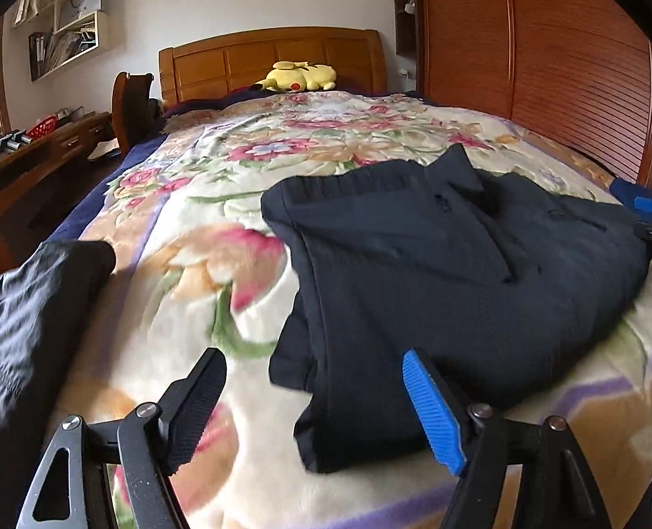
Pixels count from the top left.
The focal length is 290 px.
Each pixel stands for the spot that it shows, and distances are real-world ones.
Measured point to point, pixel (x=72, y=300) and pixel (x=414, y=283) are 11 inches apart.
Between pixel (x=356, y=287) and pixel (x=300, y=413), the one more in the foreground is pixel (x=300, y=413).
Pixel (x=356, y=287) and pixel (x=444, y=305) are 2 inches apart.
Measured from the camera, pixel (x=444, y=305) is 6 inches away.
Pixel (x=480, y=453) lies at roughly 2 inches from the camera.
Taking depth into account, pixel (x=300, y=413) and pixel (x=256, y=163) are 18 inches apart.
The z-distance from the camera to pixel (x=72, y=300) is 7 inches.
